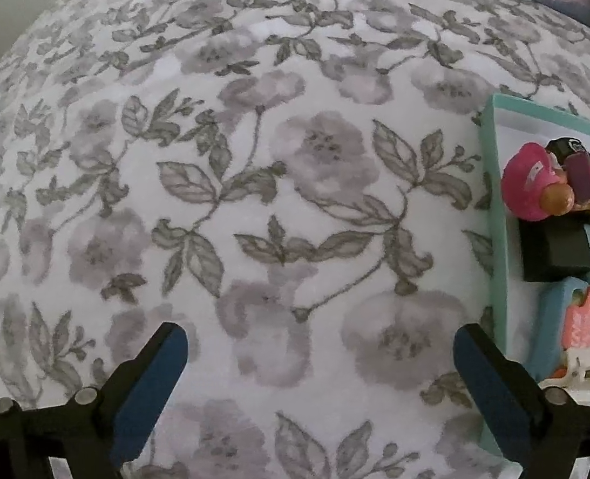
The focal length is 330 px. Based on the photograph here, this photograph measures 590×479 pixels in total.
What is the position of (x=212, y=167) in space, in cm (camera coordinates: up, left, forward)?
(4.9, 5.7, 22.0)

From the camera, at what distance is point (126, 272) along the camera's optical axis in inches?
7.86

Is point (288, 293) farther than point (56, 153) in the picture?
No

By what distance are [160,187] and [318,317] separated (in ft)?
0.459

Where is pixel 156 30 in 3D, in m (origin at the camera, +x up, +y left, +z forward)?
(0.236, 0.163, 0.300)

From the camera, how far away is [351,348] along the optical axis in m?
0.170

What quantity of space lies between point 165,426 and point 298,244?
137 millimetres

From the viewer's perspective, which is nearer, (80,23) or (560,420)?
(560,420)

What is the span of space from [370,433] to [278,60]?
0.280 meters

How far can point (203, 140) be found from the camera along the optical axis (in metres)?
0.230

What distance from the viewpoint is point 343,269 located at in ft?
0.611

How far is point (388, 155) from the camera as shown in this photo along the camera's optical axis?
8.23 inches

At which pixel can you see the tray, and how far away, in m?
(499,240), 0.164 m

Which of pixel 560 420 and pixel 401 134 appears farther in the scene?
pixel 401 134

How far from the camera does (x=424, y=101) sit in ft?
0.732

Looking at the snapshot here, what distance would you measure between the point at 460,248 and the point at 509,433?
136 mm

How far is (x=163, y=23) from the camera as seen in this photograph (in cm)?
30.4

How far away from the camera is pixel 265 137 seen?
22.4 cm
